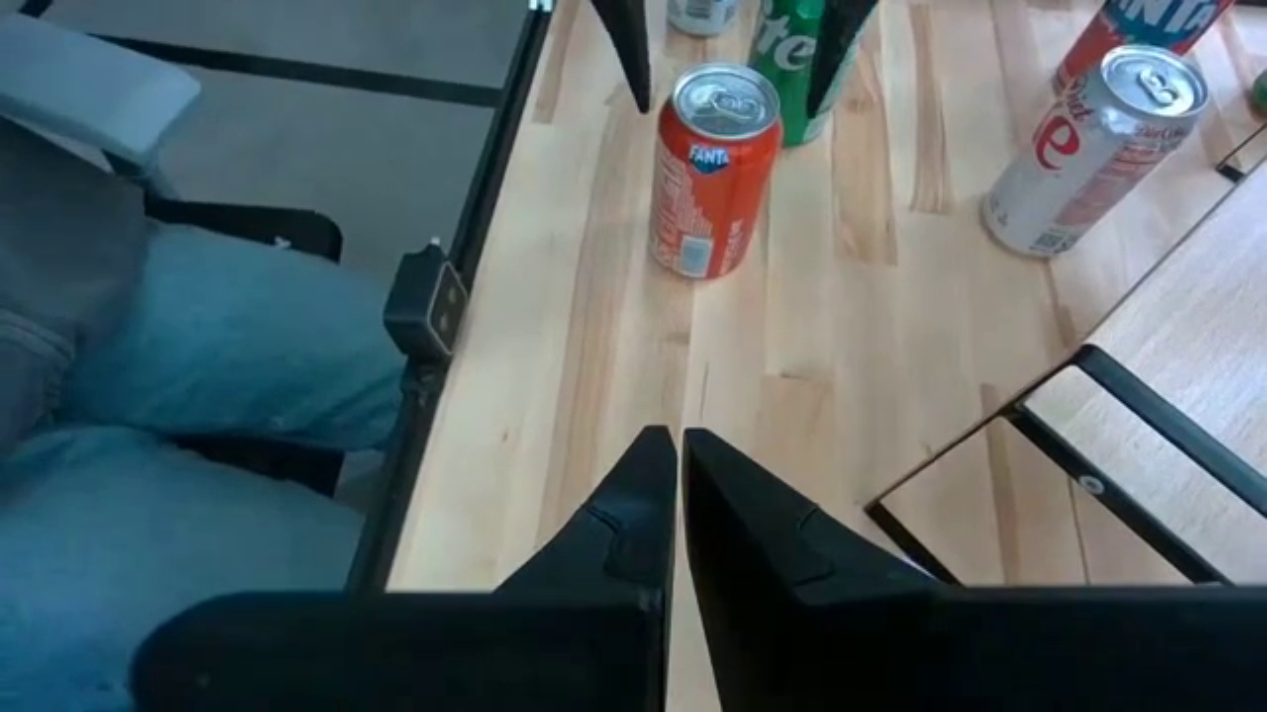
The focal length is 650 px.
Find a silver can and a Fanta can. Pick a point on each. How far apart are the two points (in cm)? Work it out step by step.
Silver can: at (1119, 121), depth ≈ 33.6 cm
Fanta can: at (719, 115), depth ≈ 31.9 cm
Difference across the image ≈ 21.4 cm
Depth difference = 33.6 − 31.9 = 1.7 cm
Straight-line distance = √(difference across the image² + depth difference²) = √(21.4² + 1.7²) = 21.5 cm
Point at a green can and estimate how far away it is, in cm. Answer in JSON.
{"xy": [784, 42], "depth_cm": 39.4}
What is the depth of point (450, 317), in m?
0.37
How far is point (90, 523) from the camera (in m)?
0.49
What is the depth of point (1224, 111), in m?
0.50
